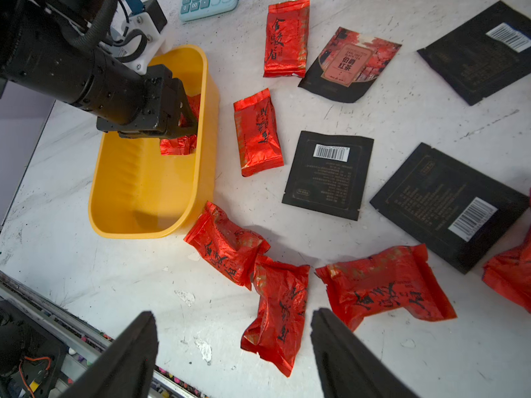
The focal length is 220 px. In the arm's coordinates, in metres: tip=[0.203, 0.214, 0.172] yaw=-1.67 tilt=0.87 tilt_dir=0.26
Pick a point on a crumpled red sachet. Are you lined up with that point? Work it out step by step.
Crumpled red sachet: pixel (276, 310)
Where the gripper would land if lowered vertically: (288, 298)
Error right in the image ≈ -0.009 m
Error up in the image ≈ -0.009 m
Image right, in the arm's axes = (cos(yaw), sin(yaw)) = (cos(-1.67), sin(-1.67)) = (-0.099, -0.995)
Image up, in the arm's axes = (-sin(yaw), cos(yaw)) = (0.995, -0.099)
Move = error right × image right + error up × image up = -0.009 × (-0.099, -0.995) + (-0.009) × (0.995, -0.099) = (-0.008, 0.010) m
Goal = tip + move = (0.203, 0.214) + (-0.008, 0.010) = (0.195, 0.224) m
Length of the move = √((-0.008)² + 0.010²) = 0.013 m
Lined up (within 0.02 m)? 0.013 < 0.02, so yes
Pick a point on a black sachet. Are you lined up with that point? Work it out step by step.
Black sachet: pixel (487, 47)
Where the gripper would land if lowered vertically: (288, 298)
Error right in the image ≈ 0.210 m
Error up in the image ≈ 0.223 m
Image right, in the arm's axes = (cos(yaw), sin(yaw)) = (cos(-1.67), sin(-1.67)) = (-0.099, -0.995)
Image up, in the arm's axes = (-sin(yaw), cos(yaw)) = (0.995, -0.099)
Move = error right × image right + error up × image up = 0.210 × (-0.099, -0.995) + 0.223 × (0.995, -0.099) = (0.201, -0.231) m
Goal = tip + move = (0.203, 0.214) + (0.201, -0.231) = (0.404, -0.017) m
Length of the move = √(0.201² + (-0.231)²) = 0.306 m
Lined up (within 0.02 m)? 0.306 ≥ 0.02, so no
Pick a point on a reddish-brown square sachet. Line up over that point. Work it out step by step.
Reddish-brown square sachet: pixel (350, 62)
Where the gripper would land if lowered vertically: (288, 298)
Error right in the image ≈ 0.092 m
Error up in the image ≈ 0.249 m
Image right, in the arm's axes = (cos(yaw), sin(yaw)) = (cos(-1.67), sin(-1.67)) = (-0.099, -0.995)
Image up, in the arm's axes = (-sin(yaw), cos(yaw)) = (0.995, -0.099)
Move = error right × image right + error up × image up = 0.092 × (-0.099, -0.995) + 0.249 × (0.995, -0.099) = (0.239, -0.116) m
Goal = tip + move = (0.203, 0.214) + (0.239, -0.116) = (0.442, 0.098) m
Length of the move = √(0.239² + (-0.116)²) = 0.266 m
Lined up already (within 0.02 m)? 0.266 ≥ 0.02, so no
